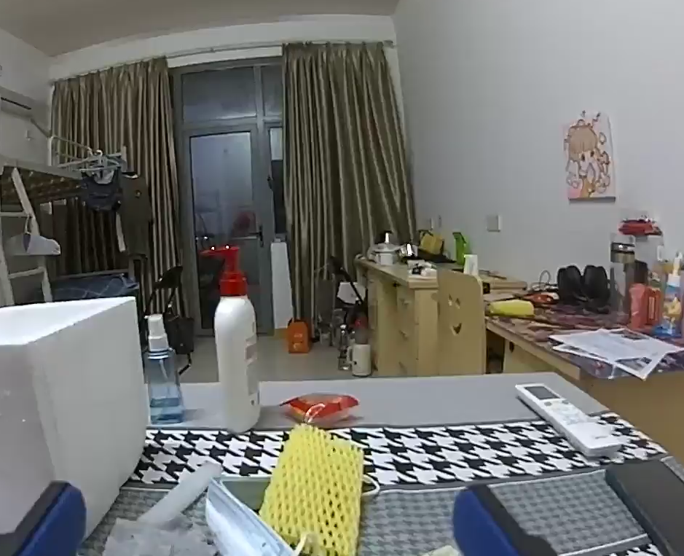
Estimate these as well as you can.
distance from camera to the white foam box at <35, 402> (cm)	22.2
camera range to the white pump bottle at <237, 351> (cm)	45.0
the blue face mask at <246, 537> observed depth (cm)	24.5
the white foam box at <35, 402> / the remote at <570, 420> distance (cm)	49.9
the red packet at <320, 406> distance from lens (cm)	48.1
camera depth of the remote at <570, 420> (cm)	43.0
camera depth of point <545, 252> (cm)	181.5
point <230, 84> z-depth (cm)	397.5
